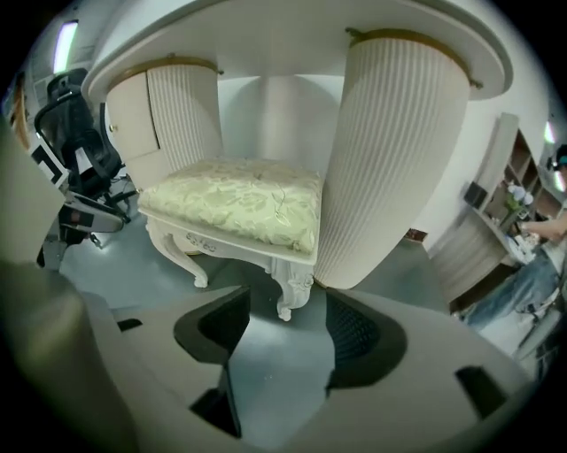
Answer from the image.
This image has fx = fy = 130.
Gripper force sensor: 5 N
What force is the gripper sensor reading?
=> 5 N
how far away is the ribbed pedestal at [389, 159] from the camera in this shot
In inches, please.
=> 8.2 in
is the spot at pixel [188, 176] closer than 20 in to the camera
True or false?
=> true
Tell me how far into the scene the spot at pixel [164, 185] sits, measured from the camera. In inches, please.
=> 7.5 in
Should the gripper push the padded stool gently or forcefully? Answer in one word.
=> Gently
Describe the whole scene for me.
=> A gripper with dark finger pads is open in front of a white stool with a pale yellow-green patterned cushion. The stool stands between two ribbed white supports under a curved white tabletop. Behind them are a black office chair on the left and shelves on the right, with part of a person at the right edge.
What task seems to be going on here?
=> The gripper seems to be approaching a cushioned stool at a white vanity or desk, perhaps to move it.
